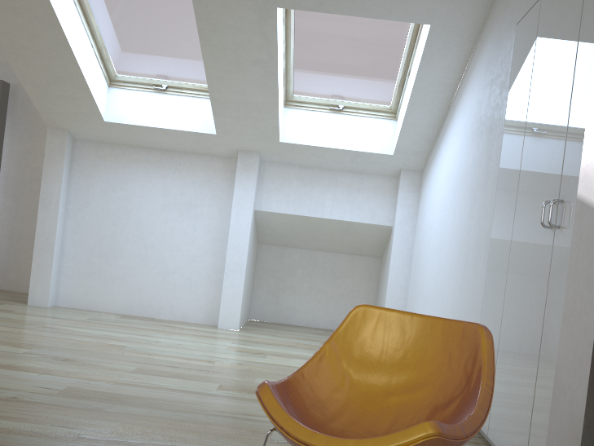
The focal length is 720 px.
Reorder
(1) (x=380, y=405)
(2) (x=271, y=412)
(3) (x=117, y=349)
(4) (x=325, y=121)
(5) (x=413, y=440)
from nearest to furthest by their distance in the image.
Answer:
(5) (x=413, y=440) < (2) (x=271, y=412) < (1) (x=380, y=405) < (3) (x=117, y=349) < (4) (x=325, y=121)

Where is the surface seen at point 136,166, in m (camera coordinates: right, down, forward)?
(-1.58, -0.55, 7.14)

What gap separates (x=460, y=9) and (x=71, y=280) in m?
4.50

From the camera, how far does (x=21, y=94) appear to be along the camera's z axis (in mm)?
8060

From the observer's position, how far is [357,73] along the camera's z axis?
20.5ft

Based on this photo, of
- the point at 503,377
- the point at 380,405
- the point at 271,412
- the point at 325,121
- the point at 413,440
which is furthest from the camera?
the point at 325,121

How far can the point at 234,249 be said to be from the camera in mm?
6918

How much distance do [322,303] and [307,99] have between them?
2.35 meters

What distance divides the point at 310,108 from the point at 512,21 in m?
2.81

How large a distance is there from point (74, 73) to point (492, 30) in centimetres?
342

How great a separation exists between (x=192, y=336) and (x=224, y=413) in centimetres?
259

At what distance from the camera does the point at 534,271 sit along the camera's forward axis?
311cm

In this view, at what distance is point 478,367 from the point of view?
228cm

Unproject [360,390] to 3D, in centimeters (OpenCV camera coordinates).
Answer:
(22, 58, 247)

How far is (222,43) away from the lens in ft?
17.9

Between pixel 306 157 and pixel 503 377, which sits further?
pixel 306 157

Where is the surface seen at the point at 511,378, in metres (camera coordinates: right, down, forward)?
(0.97, 0.70, 3.24)

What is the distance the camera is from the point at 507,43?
419 cm

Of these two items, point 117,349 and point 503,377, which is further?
point 117,349

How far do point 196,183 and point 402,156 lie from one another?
2.01 meters

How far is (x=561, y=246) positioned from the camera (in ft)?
9.16

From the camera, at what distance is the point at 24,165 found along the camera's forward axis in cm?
804

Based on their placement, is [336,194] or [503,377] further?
[336,194]
